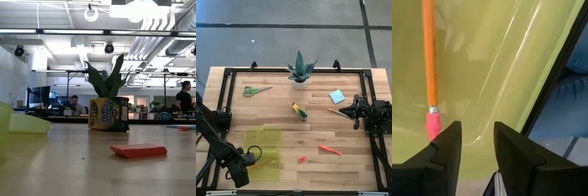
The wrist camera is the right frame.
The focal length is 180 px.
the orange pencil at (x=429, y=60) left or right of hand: Left
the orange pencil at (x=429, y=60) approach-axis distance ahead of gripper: 3.8 cm
